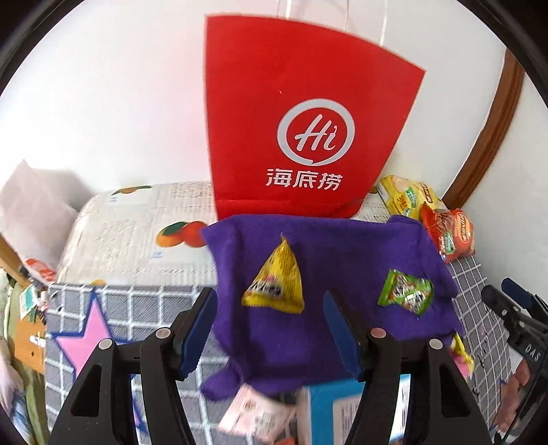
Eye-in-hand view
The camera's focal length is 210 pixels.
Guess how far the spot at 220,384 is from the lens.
about 5.8 in
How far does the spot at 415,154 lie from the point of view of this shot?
about 14.7 in
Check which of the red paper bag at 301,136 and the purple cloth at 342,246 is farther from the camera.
the purple cloth
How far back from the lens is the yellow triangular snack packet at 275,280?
about 8.5 in
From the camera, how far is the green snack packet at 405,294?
about 9.0 in
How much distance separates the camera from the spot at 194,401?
about 6.3 in
